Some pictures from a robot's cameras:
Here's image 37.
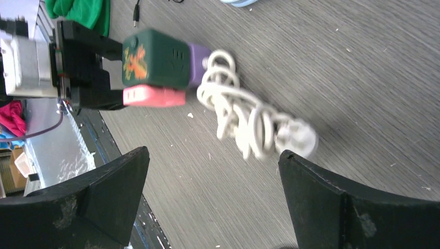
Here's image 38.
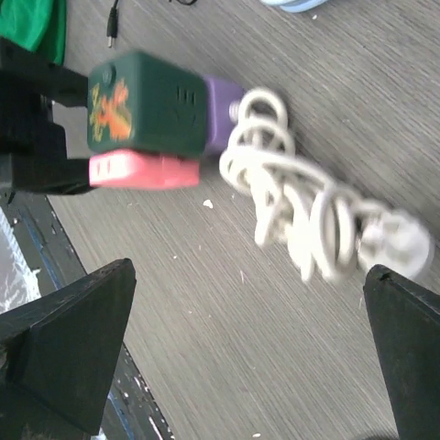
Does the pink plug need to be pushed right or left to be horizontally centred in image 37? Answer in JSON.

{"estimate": "right"}

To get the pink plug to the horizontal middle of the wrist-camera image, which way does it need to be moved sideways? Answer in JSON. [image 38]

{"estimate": "right"}

